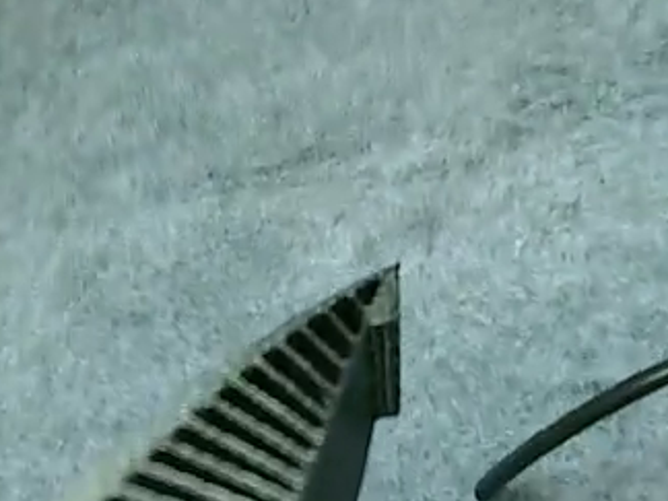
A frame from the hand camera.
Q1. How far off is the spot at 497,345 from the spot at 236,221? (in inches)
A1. 3.1 in.

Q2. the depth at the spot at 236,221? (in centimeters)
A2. 24.6 cm.

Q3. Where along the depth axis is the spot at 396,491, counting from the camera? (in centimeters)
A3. 20.5 cm.

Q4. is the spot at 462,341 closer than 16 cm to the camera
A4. No.

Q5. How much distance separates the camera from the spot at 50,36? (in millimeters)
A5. 305 mm.

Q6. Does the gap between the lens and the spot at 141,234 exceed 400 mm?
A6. No.

